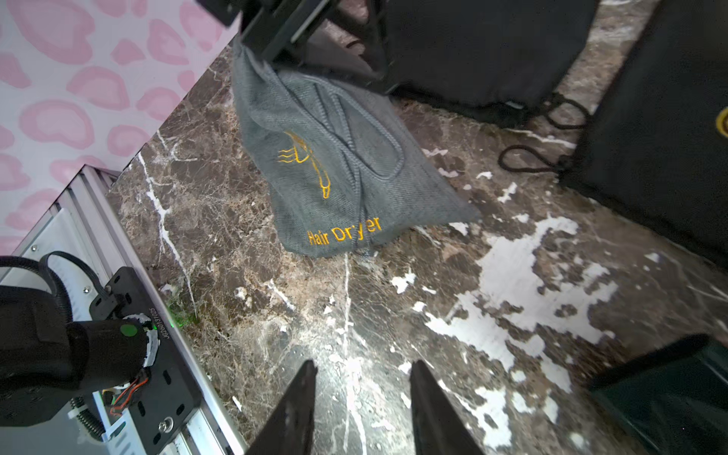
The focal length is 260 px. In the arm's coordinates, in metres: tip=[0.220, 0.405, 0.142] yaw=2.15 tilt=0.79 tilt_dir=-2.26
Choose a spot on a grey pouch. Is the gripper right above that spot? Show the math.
Grey pouch: pixel (355, 184)
Where the gripper would land: (407, 336)
Gap right in the picture: about -0.026 m
Gap up in the picture: about 0.104 m
Picture right, in the arm's axes = (cos(yaw), sin(yaw)) = (cos(2.15), sin(2.15)) = (-0.547, 0.837)
Picture up, in the arm's axes = (-sin(yaw), cos(yaw)) = (-0.837, -0.547)
Move = gap right * picture right + gap up * picture up = -0.026 * (-0.547, 0.837) + 0.104 * (-0.837, -0.547) = (-0.073, -0.079) m
Target = tip + move = (0.220, 0.405) + (-0.073, -0.079) = (0.147, 0.326) m
Length of the move = sqrt((-0.073)^2 + (-0.079)^2) = 0.108 m
Lined up (within 0.02 m)? 0.108 >= 0.02, so no
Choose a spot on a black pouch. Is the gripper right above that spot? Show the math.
Black pouch: pixel (648, 162)
Where the gripper would land: (407, 336)
Gap right in the picture: about 0.190 m
Gap up in the picture: about 0.124 m
Picture right, in the arm's axes = (cos(yaw), sin(yaw)) = (cos(2.15), sin(2.15)) = (-0.547, 0.837)
Picture up, in the arm's axes = (-sin(yaw), cos(yaw)) = (-0.837, -0.547)
Move = gap right * picture right + gap up * picture up = 0.190 * (-0.547, 0.837) + 0.124 * (-0.837, -0.547) = (-0.208, 0.091) m
Target = tip + move = (0.220, 0.405) + (-0.208, 0.091) = (0.012, 0.496) m
Length of the move = sqrt((-0.208)^2 + 0.091^2) = 0.227 m
Lined up (within 0.02 m)? 0.227 >= 0.02, so no
